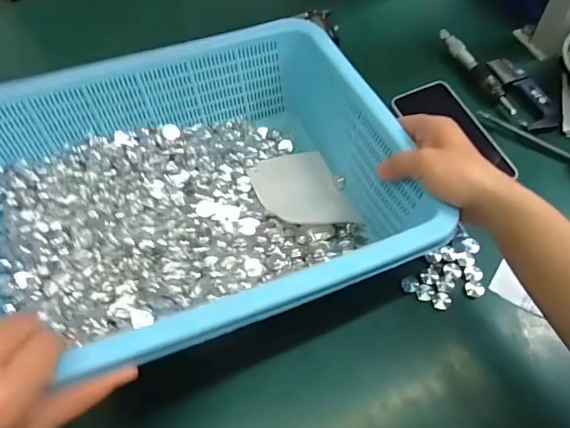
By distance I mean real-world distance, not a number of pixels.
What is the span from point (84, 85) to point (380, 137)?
279 mm

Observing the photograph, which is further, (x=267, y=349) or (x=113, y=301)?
(x=267, y=349)

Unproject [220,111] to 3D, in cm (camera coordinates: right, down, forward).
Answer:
(-6.8, -11.0, 47.5)

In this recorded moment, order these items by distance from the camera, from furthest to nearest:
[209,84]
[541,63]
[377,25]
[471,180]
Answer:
[377,25]
[541,63]
[209,84]
[471,180]

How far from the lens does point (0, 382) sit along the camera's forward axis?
0.204 metres

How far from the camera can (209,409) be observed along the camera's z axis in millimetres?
409

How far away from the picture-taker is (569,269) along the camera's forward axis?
0.264 meters

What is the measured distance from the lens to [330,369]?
422mm

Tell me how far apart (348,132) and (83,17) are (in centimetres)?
57.3

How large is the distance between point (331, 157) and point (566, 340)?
272 mm

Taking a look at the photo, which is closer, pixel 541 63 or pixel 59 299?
pixel 59 299

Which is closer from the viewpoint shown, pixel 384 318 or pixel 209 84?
pixel 384 318

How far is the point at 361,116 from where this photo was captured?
15.25 inches

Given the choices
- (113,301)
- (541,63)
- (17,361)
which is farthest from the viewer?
(541,63)

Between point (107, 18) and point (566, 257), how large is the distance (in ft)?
2.526

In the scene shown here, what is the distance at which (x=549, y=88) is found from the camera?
0.516 meters

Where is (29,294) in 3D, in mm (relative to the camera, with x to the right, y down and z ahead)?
(-189, 61, 330)

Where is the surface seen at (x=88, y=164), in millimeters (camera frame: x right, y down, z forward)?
(-185, -46, 421)

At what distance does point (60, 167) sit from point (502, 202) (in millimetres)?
385

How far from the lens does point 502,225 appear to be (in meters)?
0.292

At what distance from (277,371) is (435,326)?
0.166 meters

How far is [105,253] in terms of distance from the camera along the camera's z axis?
1.178 ft

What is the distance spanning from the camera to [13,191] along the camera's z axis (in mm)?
394
